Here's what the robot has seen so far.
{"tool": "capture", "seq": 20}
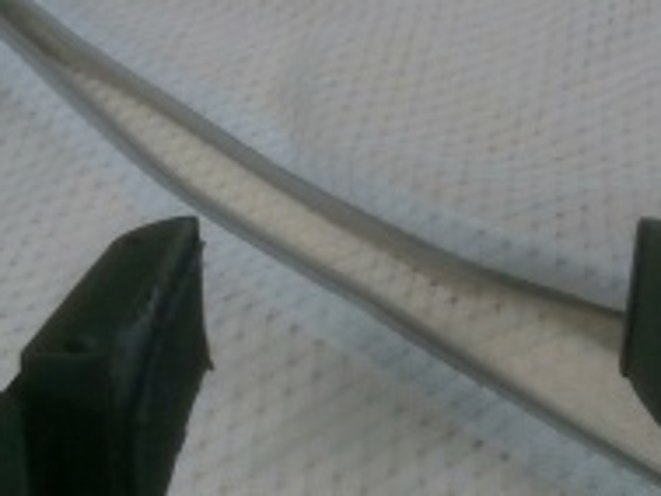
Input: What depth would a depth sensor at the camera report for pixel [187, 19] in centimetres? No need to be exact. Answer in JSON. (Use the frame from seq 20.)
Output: {"estimate_cm": 26}
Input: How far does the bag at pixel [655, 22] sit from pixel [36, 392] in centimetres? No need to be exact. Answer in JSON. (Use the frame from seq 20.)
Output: {"estimate_cm": 23}
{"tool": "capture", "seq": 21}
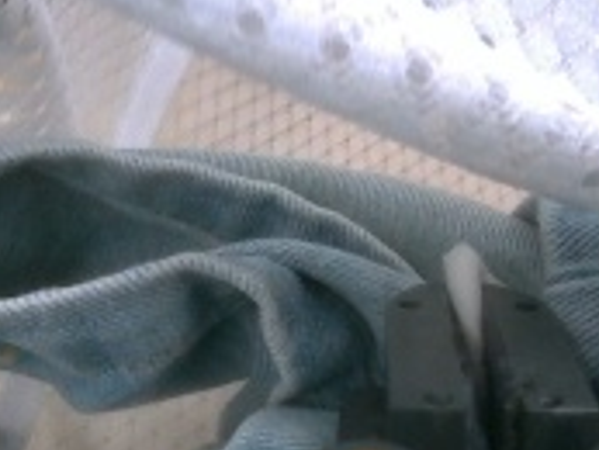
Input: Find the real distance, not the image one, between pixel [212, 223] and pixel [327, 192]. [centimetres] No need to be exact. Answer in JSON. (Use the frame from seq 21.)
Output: {"estimate_cm": 2}
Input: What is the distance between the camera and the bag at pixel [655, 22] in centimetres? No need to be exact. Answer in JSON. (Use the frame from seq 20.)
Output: {"estimate_cm": 24}
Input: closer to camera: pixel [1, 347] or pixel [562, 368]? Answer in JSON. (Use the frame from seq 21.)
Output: {"estimate": "pixel [562, 368]"}
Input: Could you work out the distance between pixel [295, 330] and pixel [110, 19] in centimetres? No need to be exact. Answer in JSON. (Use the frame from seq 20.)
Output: {"estimate_cm": 14}
